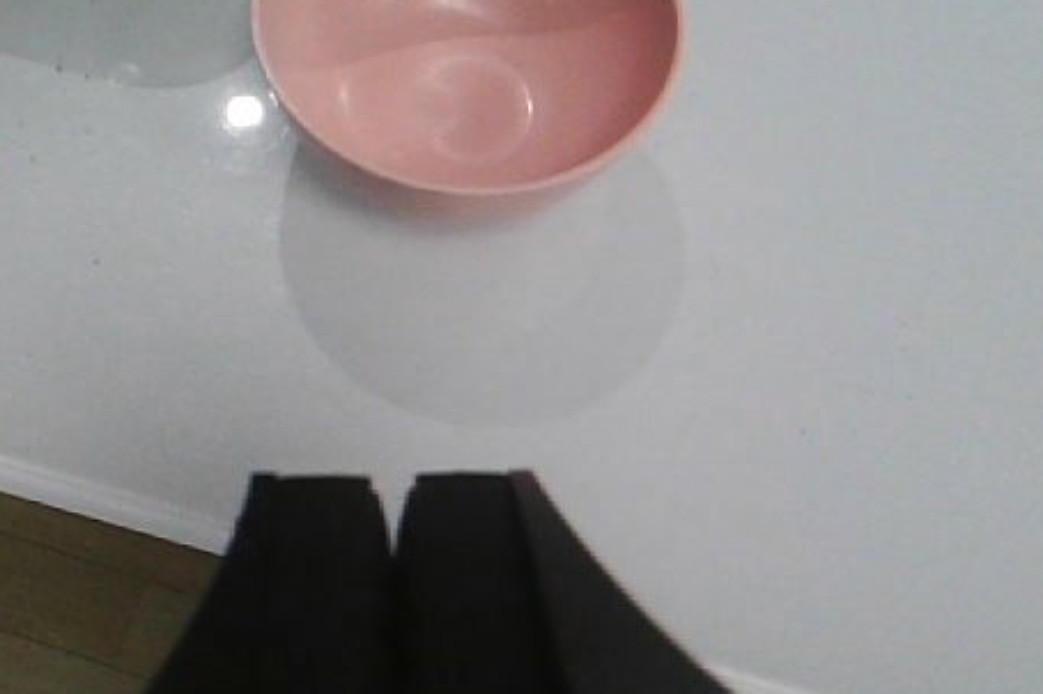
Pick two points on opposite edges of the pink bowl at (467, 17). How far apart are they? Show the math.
Actual size ≈ 13.4 cm
Opposite edges: (253, 22), (678, 22)
Apparent size = 678 - 253 = 425 px
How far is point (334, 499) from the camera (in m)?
0.104
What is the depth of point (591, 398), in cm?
35.8
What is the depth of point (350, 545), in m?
0.097
